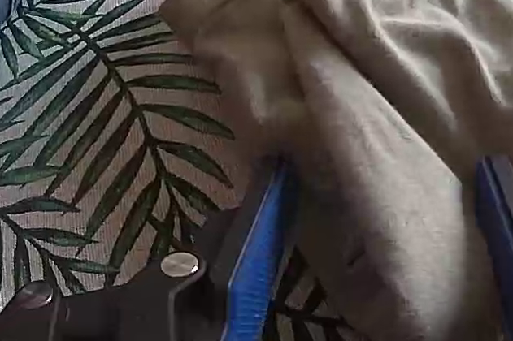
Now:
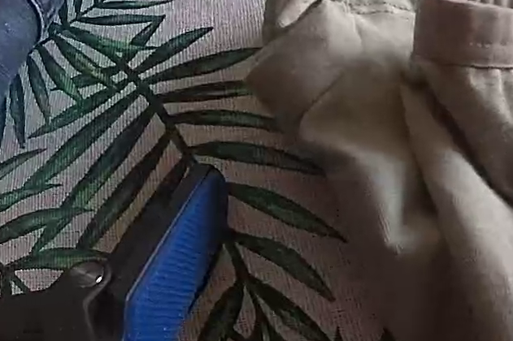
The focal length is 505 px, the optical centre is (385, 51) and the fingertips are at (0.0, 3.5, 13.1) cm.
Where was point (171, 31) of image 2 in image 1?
[115, 2]
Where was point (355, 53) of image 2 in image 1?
out of view
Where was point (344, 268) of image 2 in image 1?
[239, 161]
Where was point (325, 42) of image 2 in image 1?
out of view
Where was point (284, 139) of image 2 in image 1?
[197, 69]
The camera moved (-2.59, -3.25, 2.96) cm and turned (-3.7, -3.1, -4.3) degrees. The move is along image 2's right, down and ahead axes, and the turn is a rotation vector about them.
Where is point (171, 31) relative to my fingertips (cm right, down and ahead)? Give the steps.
In image 1: (115, 2)
Lens distortion: too large to triangulate
Estimated depth ≈ 15.4 cm
Right of the camera ≈ -7.0 cm
Down from the camera ≈ -0.7 cm
Offset = (right, down, depth) - fingertips = (-7.0, -0.7, 15.4) - (0.0, 3.5, 13.1) = (-7.0, -4.2, 2.3) cm
If I closed now, would that point be between the fingertips? no
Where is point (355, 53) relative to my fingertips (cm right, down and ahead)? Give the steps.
In image 1: out of view, so can't triangulate
Estimated depth ≈ 11.6 cm
Right of the camera = (x - centre x) · depth / focal length = (355 - 385) · 11.6 / 505 = -0.7 cm
Down from the camera = (y - centre y) · depth / focal length = (53 - 51) · 11.6 / 505 = 0.0 cm
Offset = (right, down, depth) - fingertips = (-0.7, 0.0, 11.6) - (0.0, 3.5, 13.1) = (-0.7, -3.5, -1.5) cm
If I closed now, would that point be between the fingertips? no
